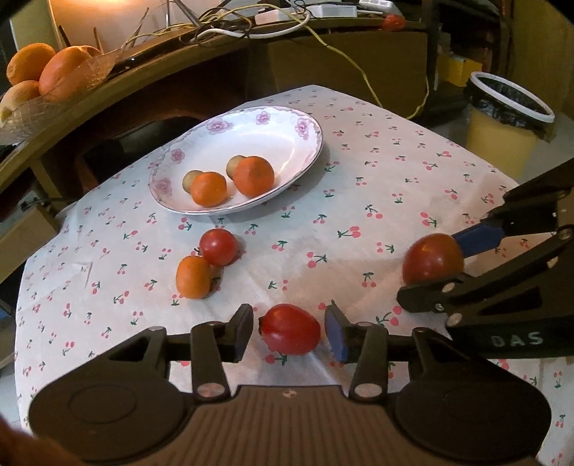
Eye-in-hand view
> What's the distance from my viewpoint to the loose tangerine at (194, 277) (centimeters)? Format: JSON
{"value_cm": 17.5}
> What's the distance from my viewpoint to the spot at pixel (292, 375) (centimeters)? Format: JSON
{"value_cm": 14.8}
> What's the distance from my viewpoint to the spot at pixel (206, 325) (centimeters)? Format: JSON
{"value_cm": 10.2}
> What's the distance from my viewpoint to the floral plate at (287, 125) (centimeters)? Format: JSON
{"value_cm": 28.4}
> What's the distance from my viewpoint to the spot at pixel (256, 202) (centimeters)? Format: JSON
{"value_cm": 20.0}
> What's the distance from my viewpoint to the small red tomato at (290, 329) (centimeters)? Format: JSON
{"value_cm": 14.0}
